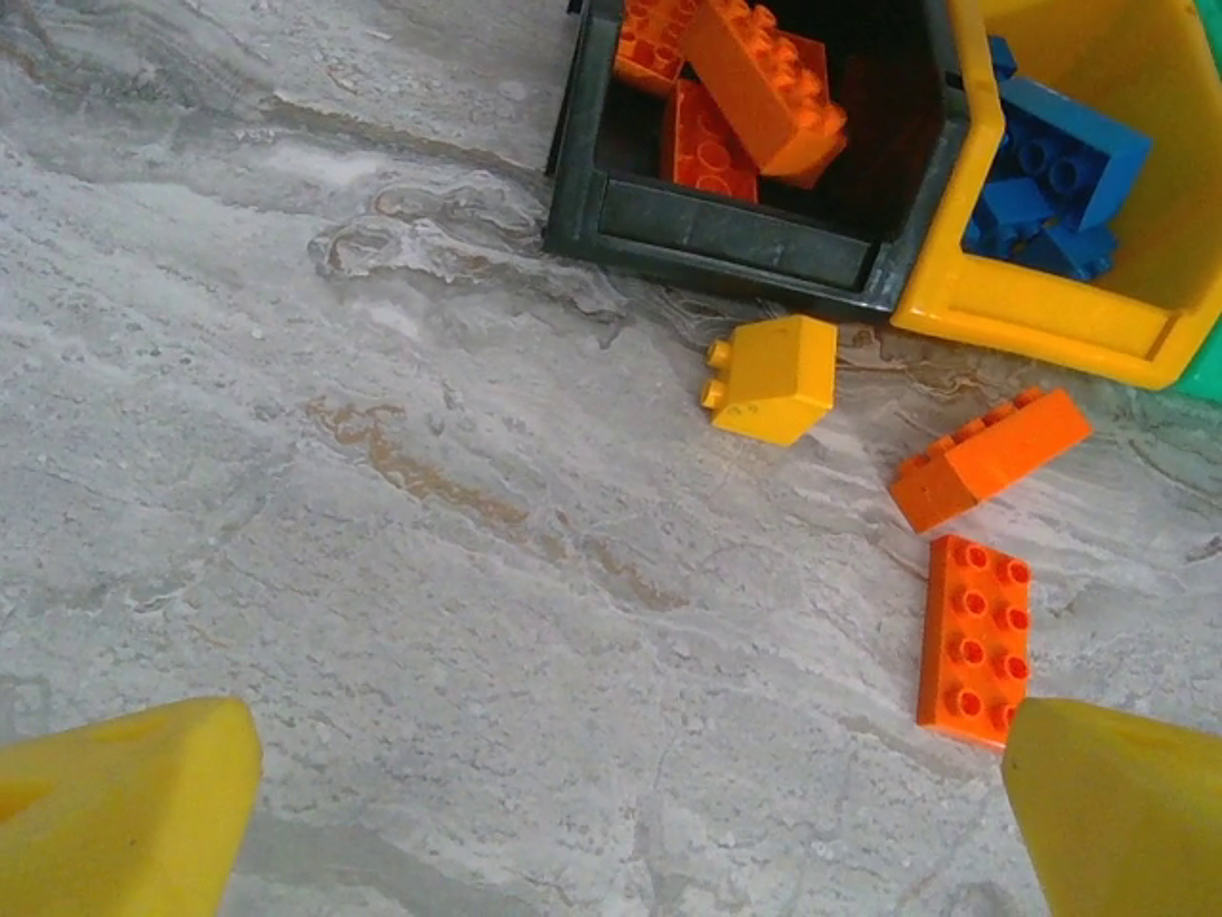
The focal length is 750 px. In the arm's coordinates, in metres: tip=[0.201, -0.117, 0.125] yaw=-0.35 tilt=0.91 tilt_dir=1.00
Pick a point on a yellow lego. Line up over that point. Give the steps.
Yellow lego: pixel (774, 379)
Where the gripper would land: (509, 776)
Offset right in the picture ≈ 0.071 m
Offset up in the picture ≈ 0.113 m
Picture right, in the arm's axes = (cos(yaw), sin(yaw)) = (cos(-0.35), sin(-0.35)) = (0.939, -0.343)
Picture up, in the arm's axes = (-sin(yaw), cos(yaw)) = (0.343, 0.939)
Move = offset right × picture right + offset up × picture up = 0.071 × (0.939, -0.343) + 0.113 × (0.343, 0.939) = (0.105, 0.082) m
New position = tip + move = (0.201, -0.117) + (0.105, 0.082) = (0.306, -0.035) m
Length of the move = √(0.105² + 0.082²) = 0.133 m
Lined up to begin with (within 0.02 m)? 0.133 ≥ 0.02, so no
